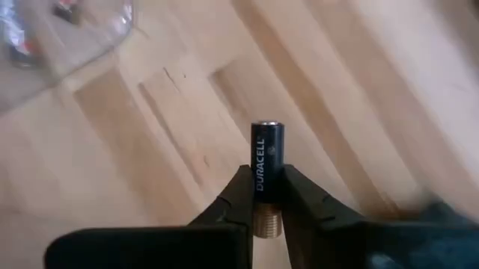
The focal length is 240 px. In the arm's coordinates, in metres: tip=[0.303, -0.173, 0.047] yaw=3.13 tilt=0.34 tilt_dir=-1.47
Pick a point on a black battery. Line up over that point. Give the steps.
Black battery: pixel (263, 156)
Spot straight below the gripper: (261, 159)
Gap right in the picture: about -0.002 m
Gap up in the picture: about 0.011 m
Picture right, in the arm's axes = (cos(yaw), sin(yaw)) = (cos(3.13), sin(3.13)) = (-1.000, 0.012)
Picture up, in the arm's axes = (-sin(yaw), cos(yaw)) = (-0.012, -1.000)
Move = gap right * picture right + gap up * picture up = -0.002 * (-1.000, 0.012) + 0.011 * (-0.012, -1.000) = (0.002, -0.011) m
New position = tip + move = (0.303, -0.173) + (0.002, -0.011) = (0.305, -0.184) m
Distance to move = sqrt(0.002^2 + (-0.011)^2) = 0.011 m
Lined up already (within 0.02 m)? 0.011 < 0.02, so yes
